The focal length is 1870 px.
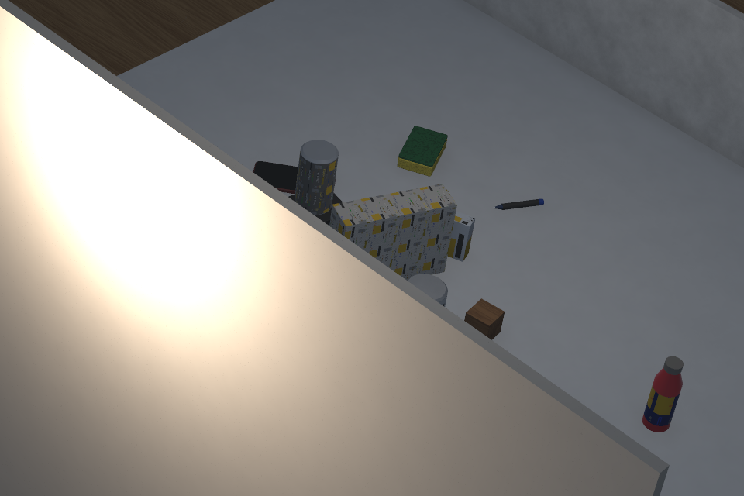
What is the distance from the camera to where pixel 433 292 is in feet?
10.258

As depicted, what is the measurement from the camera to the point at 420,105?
3.707 metres

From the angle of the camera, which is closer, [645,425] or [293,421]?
[293,421]

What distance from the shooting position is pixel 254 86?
3691mm

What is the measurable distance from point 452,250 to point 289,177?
1.141 ft

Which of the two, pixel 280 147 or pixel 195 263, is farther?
pixel 280 147

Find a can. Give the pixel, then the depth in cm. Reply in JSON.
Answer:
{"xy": [316, 176], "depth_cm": 319.9}

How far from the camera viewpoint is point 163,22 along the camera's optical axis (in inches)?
207.81

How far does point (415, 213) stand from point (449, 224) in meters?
0.083

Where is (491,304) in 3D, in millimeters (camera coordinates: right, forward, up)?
(205, 3213, -98)

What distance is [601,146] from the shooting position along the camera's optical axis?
367.4 centimetres

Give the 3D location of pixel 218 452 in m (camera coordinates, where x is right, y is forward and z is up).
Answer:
(-0.241, 2.952, -0.323)

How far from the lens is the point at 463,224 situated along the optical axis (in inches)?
130.38

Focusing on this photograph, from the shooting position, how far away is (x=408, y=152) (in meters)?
3.540

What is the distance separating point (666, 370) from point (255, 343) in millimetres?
704

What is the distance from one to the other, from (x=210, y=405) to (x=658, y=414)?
0.738m

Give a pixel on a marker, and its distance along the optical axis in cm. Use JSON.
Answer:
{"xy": [520, 204], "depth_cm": 349.1}

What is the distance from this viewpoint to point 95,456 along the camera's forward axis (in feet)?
10.641

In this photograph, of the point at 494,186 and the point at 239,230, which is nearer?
the point at 239,230
